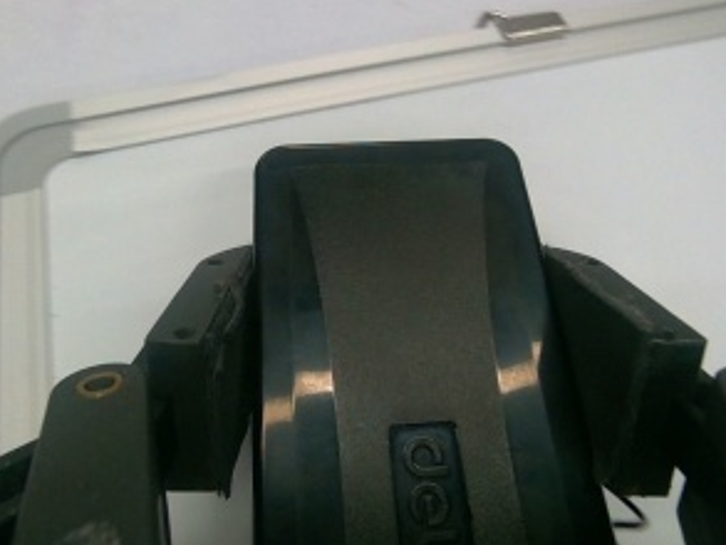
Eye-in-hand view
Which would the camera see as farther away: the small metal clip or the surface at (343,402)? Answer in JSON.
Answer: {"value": "small metal clip"}
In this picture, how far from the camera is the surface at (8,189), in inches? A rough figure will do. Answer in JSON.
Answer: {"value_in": 5}
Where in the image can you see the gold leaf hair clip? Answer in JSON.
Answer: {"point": null}
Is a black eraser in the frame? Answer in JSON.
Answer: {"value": true}
